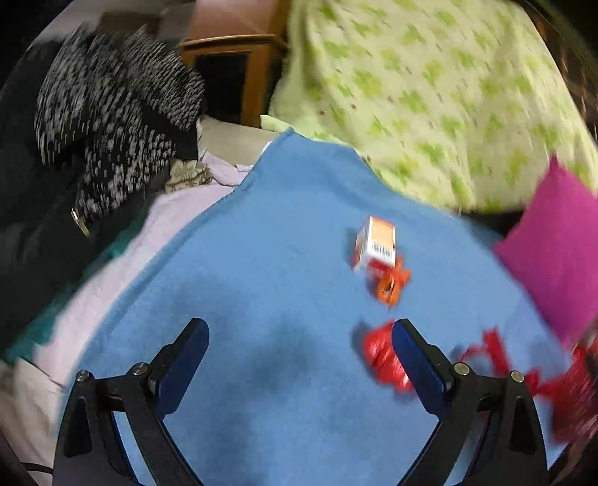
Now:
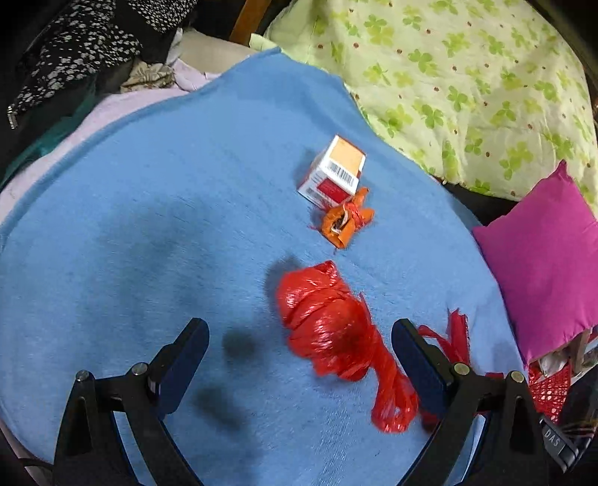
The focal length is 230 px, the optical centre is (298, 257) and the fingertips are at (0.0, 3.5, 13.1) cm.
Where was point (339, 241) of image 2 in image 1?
[391, 300]
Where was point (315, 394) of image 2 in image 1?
[392, 409]
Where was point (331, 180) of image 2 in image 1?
[377, 258]
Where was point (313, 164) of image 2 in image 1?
[357, 245]
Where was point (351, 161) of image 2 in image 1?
[386, 235]
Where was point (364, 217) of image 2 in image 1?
[405, 277]
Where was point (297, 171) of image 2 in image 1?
[346, 253]
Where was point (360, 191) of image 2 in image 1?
[398, 258]
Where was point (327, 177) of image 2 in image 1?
[373, 255]
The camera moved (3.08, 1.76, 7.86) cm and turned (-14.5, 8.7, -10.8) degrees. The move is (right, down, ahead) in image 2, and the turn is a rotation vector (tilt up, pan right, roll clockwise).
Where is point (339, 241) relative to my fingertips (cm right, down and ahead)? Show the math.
Same point in image 1: (391, 300)
Lens distortion: too large to triangulate
Depth by eye ≈ 22.2 cm
Right of the camera = (x - centre x) · depth / focal length = (339 - 298) · 22.2 / 230 = 4.0 cm
Down from the camera = (y - centre y) · depth / focal length = (241 - 257) · 22.2 / 230 = -1.5 cm
Offset = (right, down, depth) - fingertips = (4.0, -1.5, 22.2) - (0.0, 3.5, 13.1) = (4.0, -5.0, 9.1) cm
Between the fingers? no
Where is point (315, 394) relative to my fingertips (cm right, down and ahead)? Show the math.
Same point in image 1: (392, 409)
Lens distortion: too large to triangulate
Depth by eye ≈ 13.6 cm
Right of the camera ≈ 1.1 cm
Down from the camera ≈ 9.3 cm
Offset = (right, down, depth) - fingertips = (1.1, 9.3, 13.6) - (0.0, 3.5, 13.1) = (1.1, 5.8, 0.5) cm
Between the fingers? no
